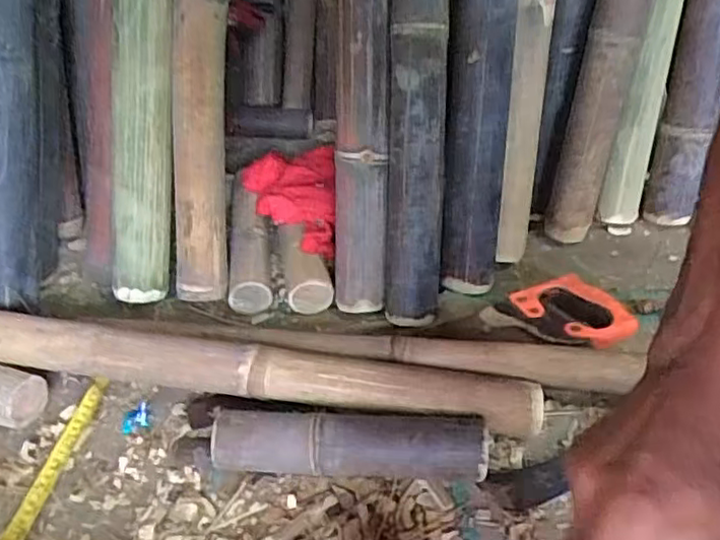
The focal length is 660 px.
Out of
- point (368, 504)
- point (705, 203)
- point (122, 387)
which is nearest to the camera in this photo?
point (705, 203)

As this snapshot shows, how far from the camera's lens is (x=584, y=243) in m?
0.91

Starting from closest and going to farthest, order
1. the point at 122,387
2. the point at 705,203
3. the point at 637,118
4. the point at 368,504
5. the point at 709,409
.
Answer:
the point at 709,409 < the point at 705,203 < the point at 368,504 < the point at 122,387 < the point at 637,118

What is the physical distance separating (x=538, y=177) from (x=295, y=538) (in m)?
0.55

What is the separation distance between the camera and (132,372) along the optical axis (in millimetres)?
697

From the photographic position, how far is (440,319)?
78.0 centimetres

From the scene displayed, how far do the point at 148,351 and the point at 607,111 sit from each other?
0.63 metres

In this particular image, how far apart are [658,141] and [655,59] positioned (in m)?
0.11

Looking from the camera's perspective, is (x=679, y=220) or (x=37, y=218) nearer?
(x=37, y=218)

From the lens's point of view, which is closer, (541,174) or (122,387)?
(122,387)

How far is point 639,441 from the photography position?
1.023 feet

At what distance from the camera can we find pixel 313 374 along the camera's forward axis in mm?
670

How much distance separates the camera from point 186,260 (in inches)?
31.78

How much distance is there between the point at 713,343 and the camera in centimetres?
32.5

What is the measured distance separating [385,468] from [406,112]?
14.76 inches

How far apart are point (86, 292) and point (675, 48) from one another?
2.710 ft

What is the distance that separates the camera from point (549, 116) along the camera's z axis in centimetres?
84.7

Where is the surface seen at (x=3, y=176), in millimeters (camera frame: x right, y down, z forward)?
(-395, -104, 730)

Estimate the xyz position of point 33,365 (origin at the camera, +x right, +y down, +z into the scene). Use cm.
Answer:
(-35.7, 10.5, 71.9)

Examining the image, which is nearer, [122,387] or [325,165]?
[122,387]

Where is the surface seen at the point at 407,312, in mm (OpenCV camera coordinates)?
(57, 50, 778)

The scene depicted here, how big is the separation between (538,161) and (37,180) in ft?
2.07

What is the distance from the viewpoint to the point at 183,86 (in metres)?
0.76
